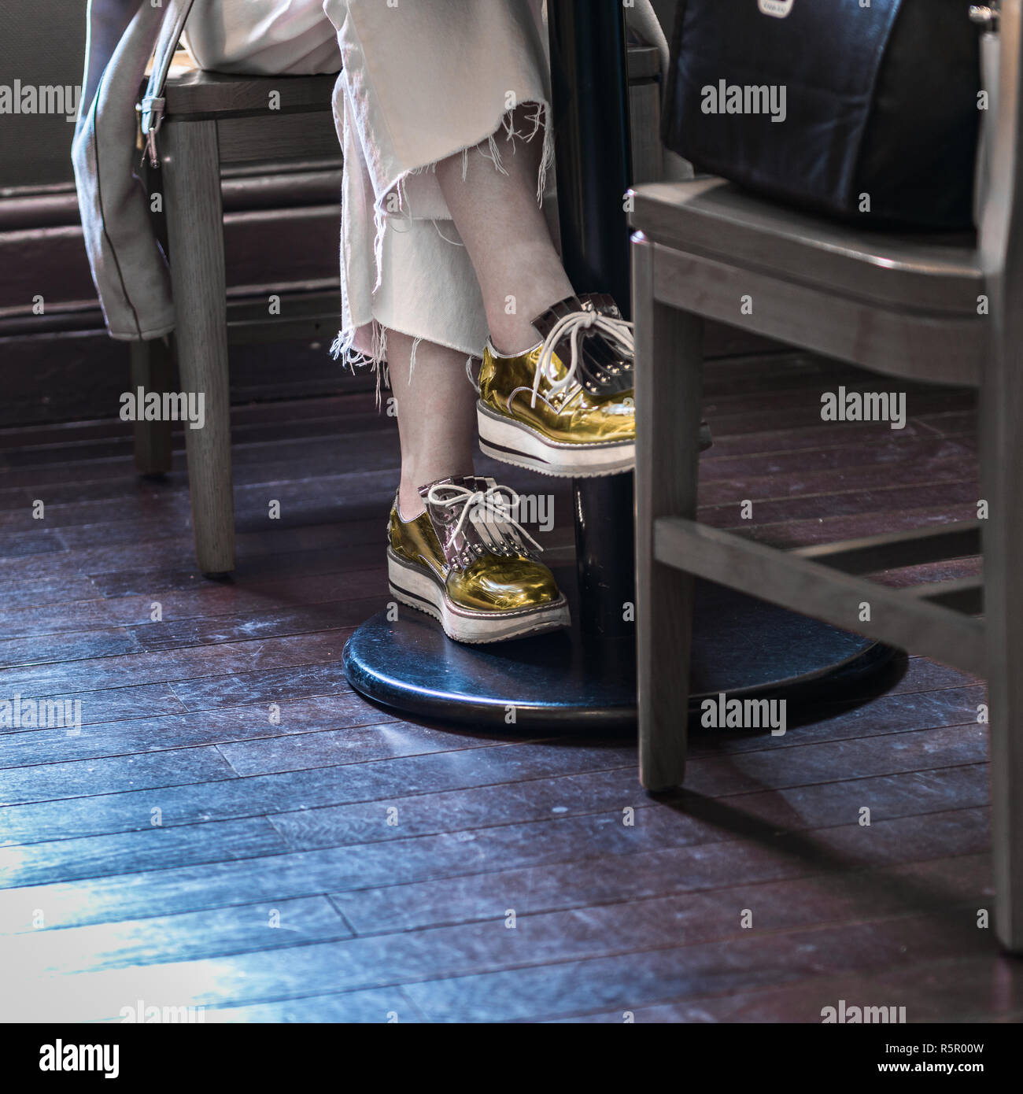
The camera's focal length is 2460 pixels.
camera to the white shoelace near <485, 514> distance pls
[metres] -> 2.21 meters
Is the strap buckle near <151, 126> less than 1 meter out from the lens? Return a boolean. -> False
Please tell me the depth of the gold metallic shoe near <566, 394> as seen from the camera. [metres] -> 2.04 meters
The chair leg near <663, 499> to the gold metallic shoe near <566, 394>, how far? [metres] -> 0.19 meters
